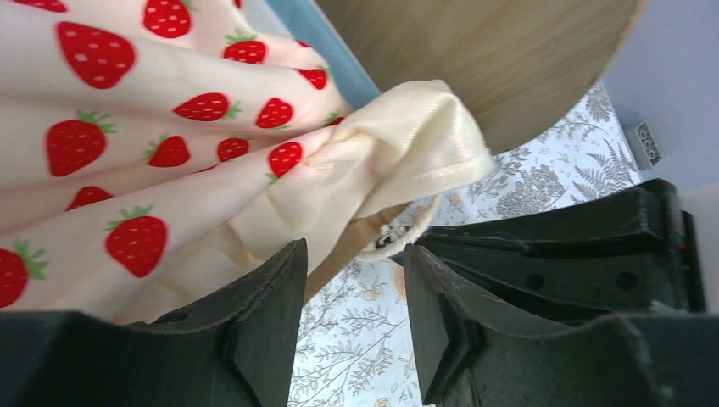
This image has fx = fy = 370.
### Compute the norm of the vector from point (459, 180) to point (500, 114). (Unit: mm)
71mm.

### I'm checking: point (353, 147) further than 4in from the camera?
Yep.

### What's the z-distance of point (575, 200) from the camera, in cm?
43.3cm.

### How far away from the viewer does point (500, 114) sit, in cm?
20.1cm.

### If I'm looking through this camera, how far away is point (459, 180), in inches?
6.1in.

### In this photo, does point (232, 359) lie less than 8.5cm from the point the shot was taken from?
Yep.

